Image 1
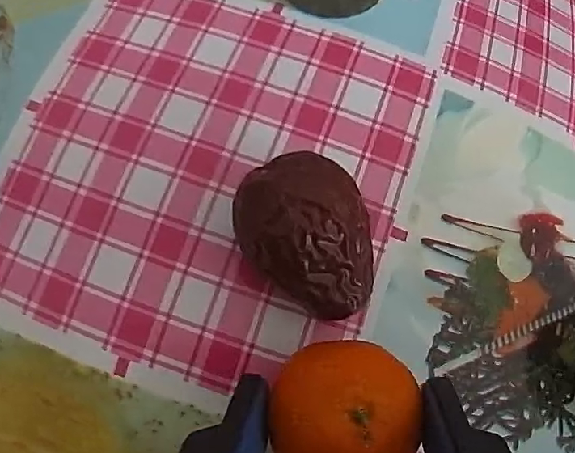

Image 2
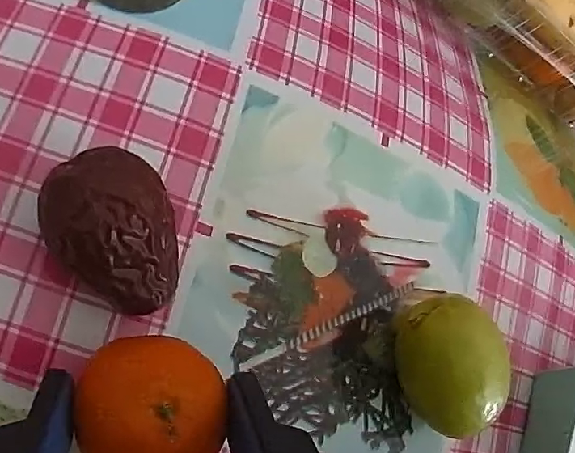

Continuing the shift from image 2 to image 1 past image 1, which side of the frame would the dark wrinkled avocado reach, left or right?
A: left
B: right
B: right
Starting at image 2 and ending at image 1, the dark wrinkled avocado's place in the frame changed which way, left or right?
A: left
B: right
B: right
